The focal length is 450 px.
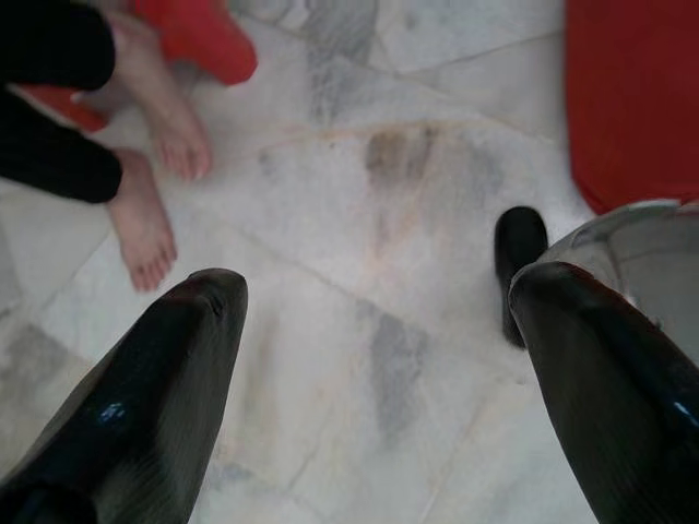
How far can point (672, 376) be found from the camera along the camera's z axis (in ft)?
0.198

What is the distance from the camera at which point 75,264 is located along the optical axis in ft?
2.449

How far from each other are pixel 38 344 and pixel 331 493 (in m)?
0.554

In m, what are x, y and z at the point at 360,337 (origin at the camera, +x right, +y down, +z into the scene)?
(0.009, 0.111, 0.639)

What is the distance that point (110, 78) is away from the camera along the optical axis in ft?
1.652

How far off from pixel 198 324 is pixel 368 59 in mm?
656

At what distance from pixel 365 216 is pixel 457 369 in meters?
0.250

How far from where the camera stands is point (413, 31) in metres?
0.639

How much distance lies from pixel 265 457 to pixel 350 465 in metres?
0.127

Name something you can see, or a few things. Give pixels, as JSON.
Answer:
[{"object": "floor", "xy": [152, 164]}, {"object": "pillow", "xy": [634, 97]}]

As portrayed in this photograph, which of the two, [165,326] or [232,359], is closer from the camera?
[165,326]

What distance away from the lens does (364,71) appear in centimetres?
65.0

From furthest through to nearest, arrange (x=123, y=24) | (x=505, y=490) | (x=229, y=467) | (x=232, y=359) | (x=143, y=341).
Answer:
1. (x=229, y=467)
2. (x=505, y=490)
3. (x=123, y=24)
4. (x=232, y=359)
5. (x=143, y=341)

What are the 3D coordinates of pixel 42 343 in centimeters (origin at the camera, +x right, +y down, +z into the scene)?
(-53.4, 14.2, 75.1)

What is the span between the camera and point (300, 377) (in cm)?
65.3

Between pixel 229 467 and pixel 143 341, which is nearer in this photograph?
pixel 143 341

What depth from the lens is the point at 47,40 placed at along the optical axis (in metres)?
0.425

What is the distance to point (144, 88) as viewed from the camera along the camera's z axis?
0.538 meters
